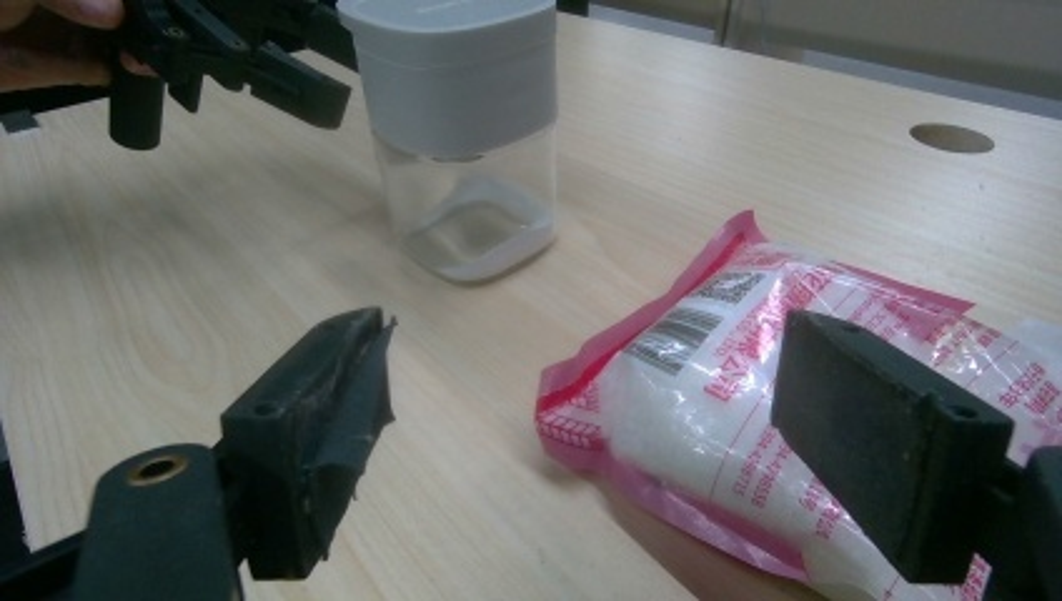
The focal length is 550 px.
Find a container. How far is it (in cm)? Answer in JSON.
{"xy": [454, 56], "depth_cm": 19.4}
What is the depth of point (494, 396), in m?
0.210
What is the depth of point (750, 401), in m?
0.150
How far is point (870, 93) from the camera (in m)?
0.433
